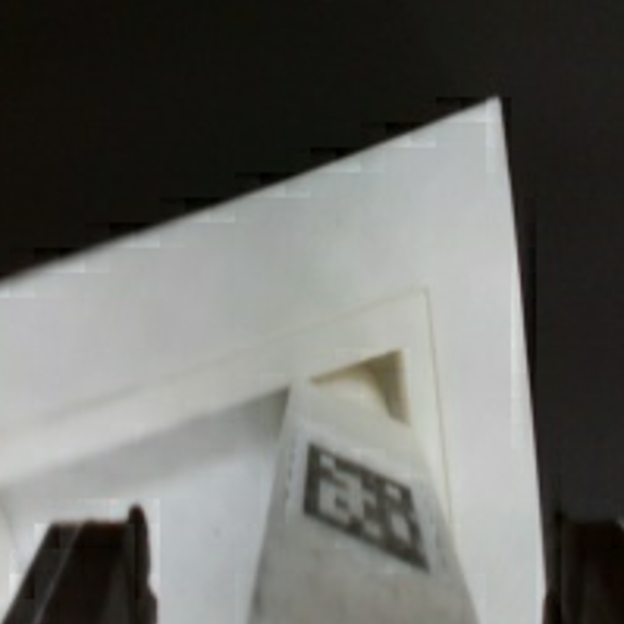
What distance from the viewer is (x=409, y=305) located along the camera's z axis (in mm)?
114

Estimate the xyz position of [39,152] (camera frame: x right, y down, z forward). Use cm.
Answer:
(-7.8, -2.6, 14.3)

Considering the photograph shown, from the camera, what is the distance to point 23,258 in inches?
5.73

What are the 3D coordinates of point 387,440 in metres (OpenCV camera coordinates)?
(0.017, 0.016, 0.110)

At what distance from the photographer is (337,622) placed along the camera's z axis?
0.069m

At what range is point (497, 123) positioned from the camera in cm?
10.9

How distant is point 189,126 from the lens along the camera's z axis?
140 millimetres

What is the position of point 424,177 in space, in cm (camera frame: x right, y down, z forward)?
(2.5, -1.7, 11.1)

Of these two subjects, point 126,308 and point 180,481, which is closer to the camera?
point 126,308

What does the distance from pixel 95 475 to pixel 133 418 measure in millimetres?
39

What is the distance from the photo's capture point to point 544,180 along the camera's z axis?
0.451ft

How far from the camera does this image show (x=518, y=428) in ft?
0.377

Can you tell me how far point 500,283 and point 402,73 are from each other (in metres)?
0.045

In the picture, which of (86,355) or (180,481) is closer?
(86,355)

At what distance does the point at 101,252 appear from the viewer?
0.114 meters

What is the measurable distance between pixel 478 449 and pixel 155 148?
98 millimetres

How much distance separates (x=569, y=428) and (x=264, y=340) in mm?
91

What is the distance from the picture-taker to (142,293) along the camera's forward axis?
4.53 inches

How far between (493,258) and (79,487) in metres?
0.122

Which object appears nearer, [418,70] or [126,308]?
[126,308]

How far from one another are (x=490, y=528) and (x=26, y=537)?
0.132m
